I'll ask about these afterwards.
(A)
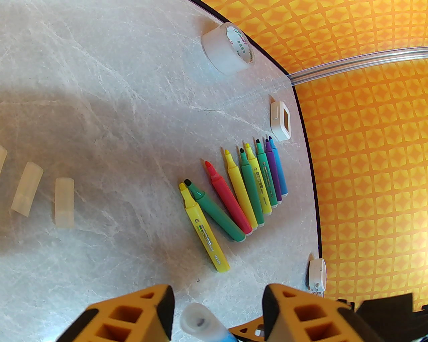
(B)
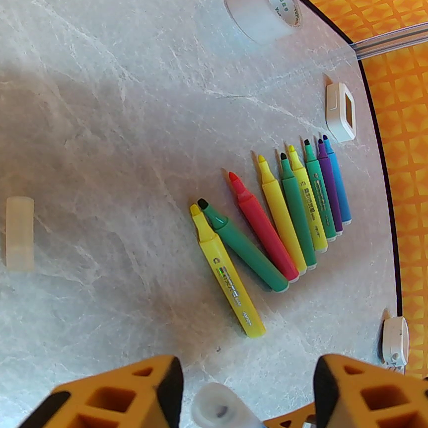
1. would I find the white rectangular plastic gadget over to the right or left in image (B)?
Right.
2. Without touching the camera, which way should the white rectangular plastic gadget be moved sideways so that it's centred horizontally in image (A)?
Left.
